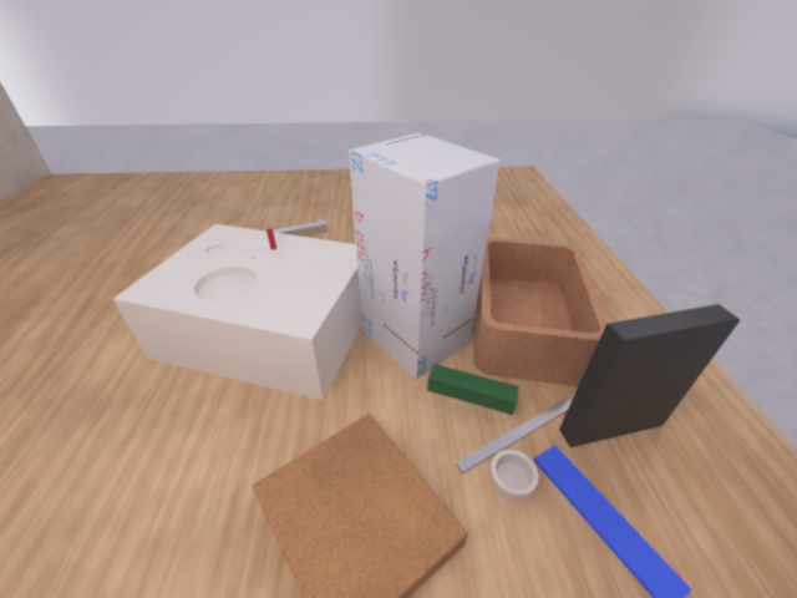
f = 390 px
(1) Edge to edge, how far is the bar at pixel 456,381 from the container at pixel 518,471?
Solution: 4.2 cm
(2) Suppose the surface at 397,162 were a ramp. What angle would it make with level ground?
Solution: 1 degree
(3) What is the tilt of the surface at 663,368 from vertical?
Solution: 0 degrees
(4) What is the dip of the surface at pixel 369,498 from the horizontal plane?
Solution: 0 degrees
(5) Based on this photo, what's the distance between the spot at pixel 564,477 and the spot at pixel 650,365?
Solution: 10.1 cm
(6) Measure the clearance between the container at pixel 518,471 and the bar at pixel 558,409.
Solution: 0.6 cm
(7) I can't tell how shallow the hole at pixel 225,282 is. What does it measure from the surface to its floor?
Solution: 0.8 cm
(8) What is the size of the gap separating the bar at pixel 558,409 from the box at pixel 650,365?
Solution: 0.9 cm
